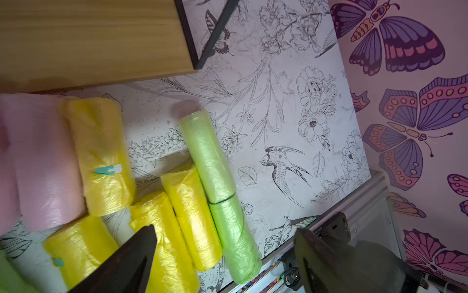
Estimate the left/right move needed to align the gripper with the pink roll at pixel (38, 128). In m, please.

0.204 meters to the left

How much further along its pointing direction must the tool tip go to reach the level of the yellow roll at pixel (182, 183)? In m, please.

0.121 meters

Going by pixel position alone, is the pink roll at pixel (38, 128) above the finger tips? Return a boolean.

True

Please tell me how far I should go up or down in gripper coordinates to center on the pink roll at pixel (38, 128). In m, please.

0.021 meters up

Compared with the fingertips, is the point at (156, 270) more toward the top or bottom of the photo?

Bottom

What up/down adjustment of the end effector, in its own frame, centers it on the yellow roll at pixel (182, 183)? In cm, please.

6.4 centimeters down

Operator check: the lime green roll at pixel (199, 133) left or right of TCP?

Left

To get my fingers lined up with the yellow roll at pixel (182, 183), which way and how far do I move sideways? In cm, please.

6.1 centimeters to the left

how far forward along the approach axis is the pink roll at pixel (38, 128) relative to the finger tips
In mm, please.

103 millimeters

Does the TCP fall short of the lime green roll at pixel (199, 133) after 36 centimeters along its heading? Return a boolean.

False

